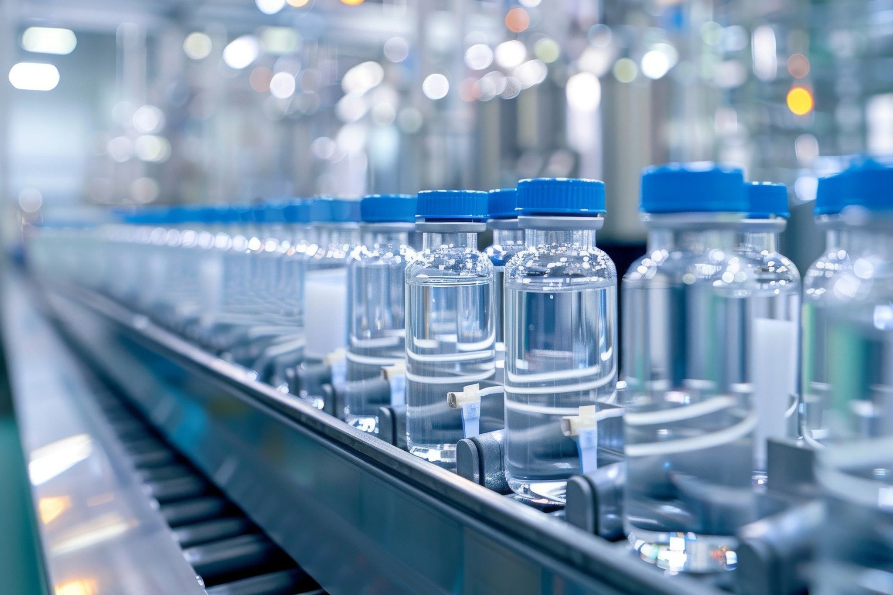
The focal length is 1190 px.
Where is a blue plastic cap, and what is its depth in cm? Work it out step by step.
Location: (692, 188)
Edges: (641, 188), (743, 188)
Size in the image = 743 - 641 = 102 px
True size ~ 2.4 cm
Depth = focal length * true size / size in the image = 1190 * 2.4 / 102 = 28.0 cm
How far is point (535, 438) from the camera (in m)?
0.339
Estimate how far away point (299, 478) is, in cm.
41.9
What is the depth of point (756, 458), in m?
0.300
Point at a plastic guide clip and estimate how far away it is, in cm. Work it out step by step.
Location: (584, 435)
Edges: (580, 408), (589, 471)
Size in the image = sqrt((589 - 580)**2 + (471 - 408)**2) = 64 px
True size ~ 1.7 cm
Depth = focal length * true size / size in the image = 1190 * 1.7 / 64 = 31.6 cm
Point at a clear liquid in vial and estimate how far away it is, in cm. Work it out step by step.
Location: (557, 382)
Edges: (545, 499), (568, 288)
Size in the image = sqrt((568 - 545)**2 + (499 - 288)**2) = 212 px
True size ~ 6.3 cm
Depth = focal length * true size / size in the image = 1190 * 6.3 / 212 = 35.4 cm
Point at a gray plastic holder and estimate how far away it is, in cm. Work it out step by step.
Location: (598, 501)
Edges: (594, 532), (601, 467)
Size in the image = sqrt((601 - 594)**2 + (532 - 467)**2) = 65 px
True size ~ 1.6 cm
Depth = focal length * true size / size in the image = 1190 * 1.6 / 65 = 29.3 cm
